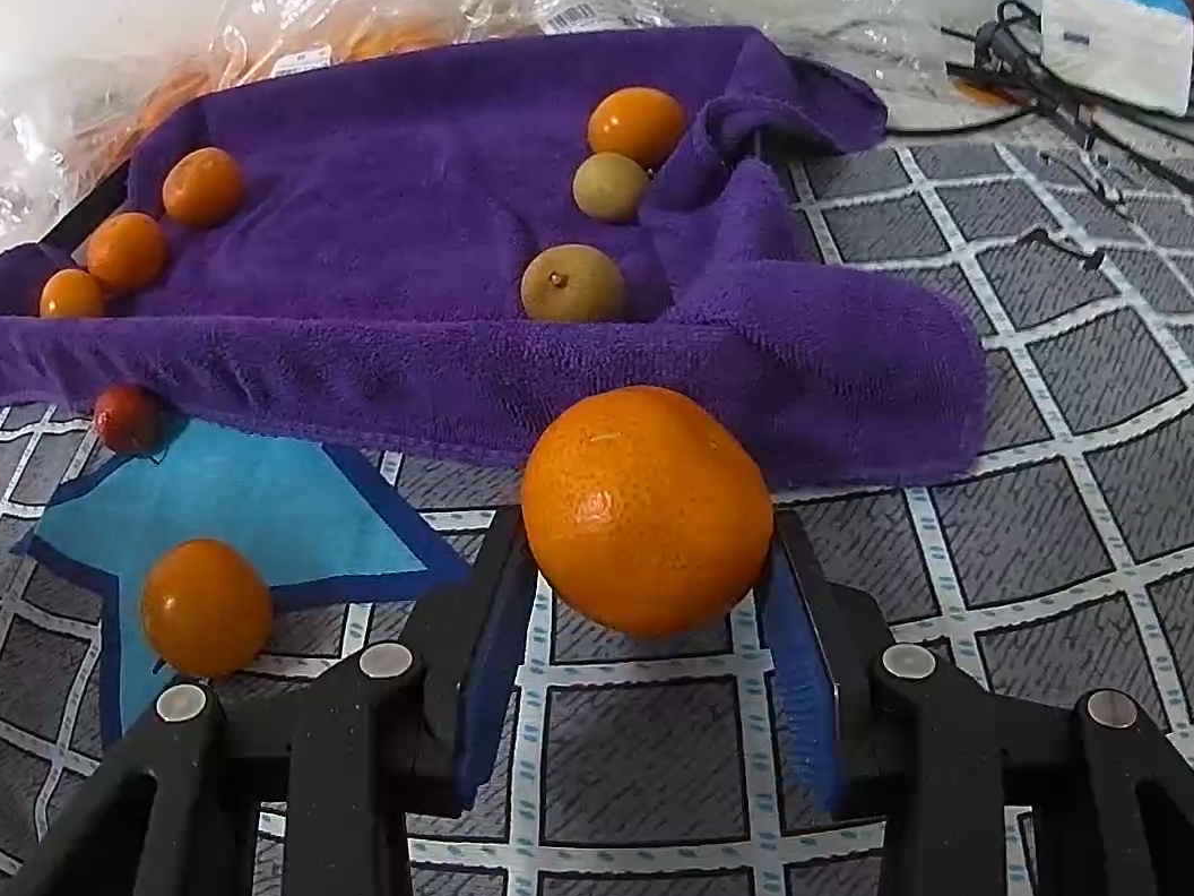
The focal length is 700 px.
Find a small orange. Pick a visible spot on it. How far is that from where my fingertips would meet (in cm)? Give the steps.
Where the fingertips would meet: at (651, 543), depth ≈ 12.9 cm
Small orange: at (642, 502), depth ≈ 9.7 cm
Ahead = object depth − fingertip depth = 9.7 − 12.9 = -3.2 cm
Right of the fingertips ≈ -0.2 cm
Down from the fingertips ≈ -1.5 cm
Distance = √(ahead² + right² + down²) = √((-3.2)² + (-0.2)² + (-1.5)²) = 3.5 cm
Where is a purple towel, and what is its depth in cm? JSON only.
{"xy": [322, 350], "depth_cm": 15.5}
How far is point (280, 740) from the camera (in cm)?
6.4
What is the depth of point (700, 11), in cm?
31.6
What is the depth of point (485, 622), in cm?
8.4
